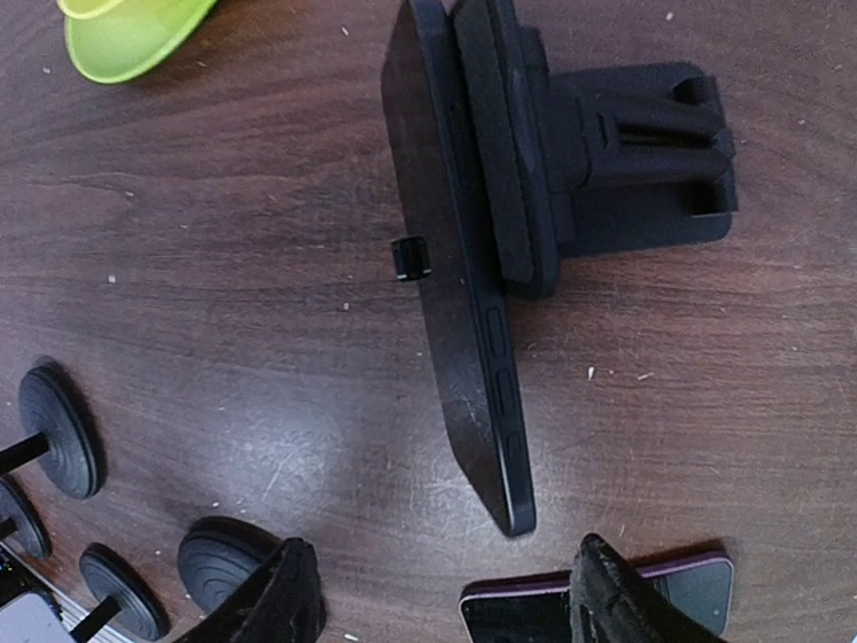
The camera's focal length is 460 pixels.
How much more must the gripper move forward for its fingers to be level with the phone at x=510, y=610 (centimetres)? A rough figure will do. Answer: 6cm
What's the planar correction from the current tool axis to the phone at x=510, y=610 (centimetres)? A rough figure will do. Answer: right by 4cm / down by 13cm
